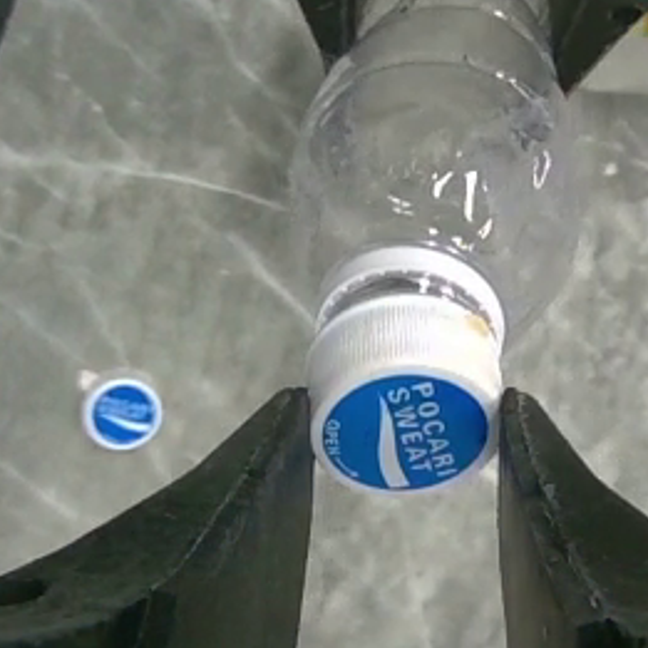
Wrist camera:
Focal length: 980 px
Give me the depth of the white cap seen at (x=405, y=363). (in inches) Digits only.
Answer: 5.5
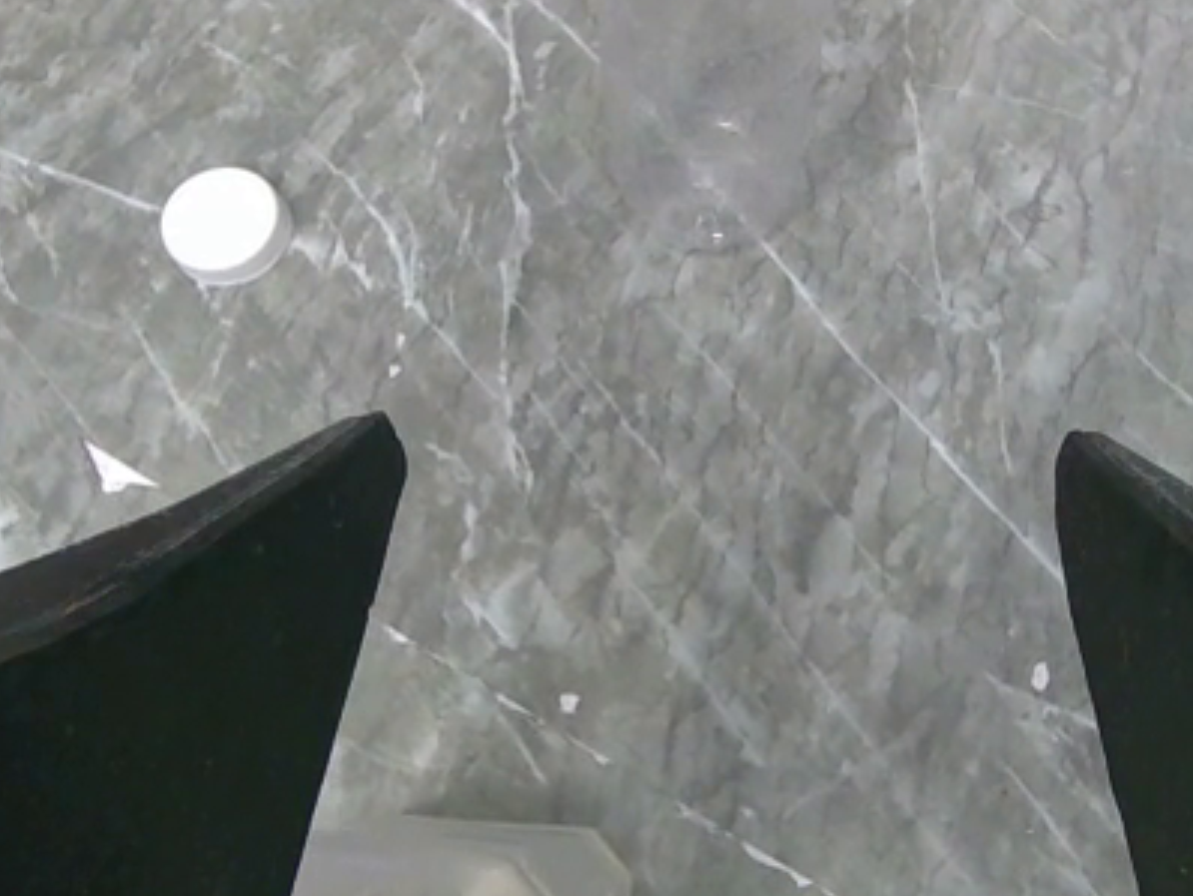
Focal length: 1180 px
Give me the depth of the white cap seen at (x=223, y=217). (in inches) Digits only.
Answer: 15.4
